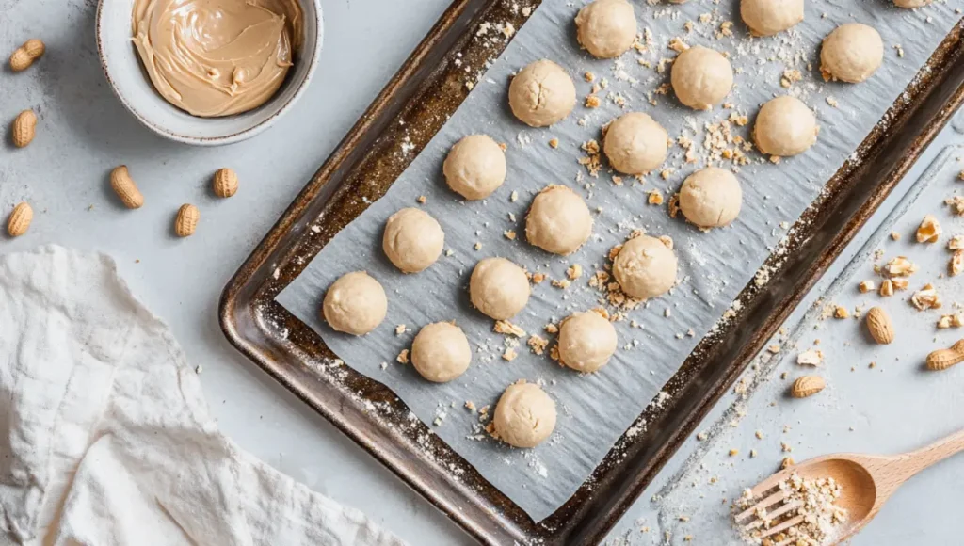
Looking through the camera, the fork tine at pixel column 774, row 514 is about 0.58 meters away.
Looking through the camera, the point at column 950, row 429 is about 0.60 meters away.
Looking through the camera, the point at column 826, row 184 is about 0.58 meters away.
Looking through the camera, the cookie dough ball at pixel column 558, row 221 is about 0.56 meters away.
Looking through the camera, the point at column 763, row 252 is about 0.58 meters away.
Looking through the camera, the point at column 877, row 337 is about 0.59 meters away.
